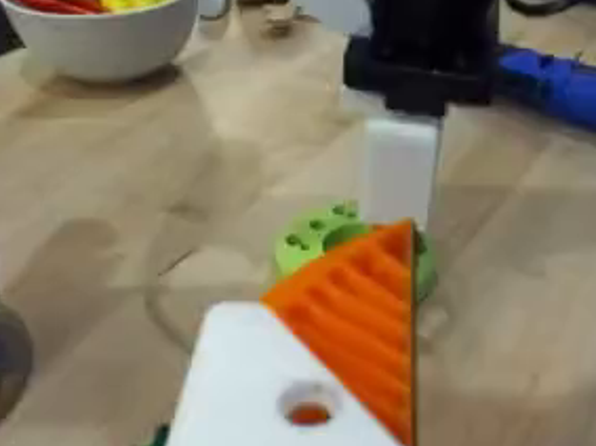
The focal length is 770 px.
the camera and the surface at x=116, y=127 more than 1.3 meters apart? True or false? false
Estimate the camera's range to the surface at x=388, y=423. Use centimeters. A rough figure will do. about 13 centimeters
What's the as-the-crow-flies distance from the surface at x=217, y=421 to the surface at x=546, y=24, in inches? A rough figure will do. about 27 inches
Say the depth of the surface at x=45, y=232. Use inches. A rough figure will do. about 19 inches
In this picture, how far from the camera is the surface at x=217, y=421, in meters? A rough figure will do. about 0.13 meters
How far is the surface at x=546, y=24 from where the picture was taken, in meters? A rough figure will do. about 0.72 meters
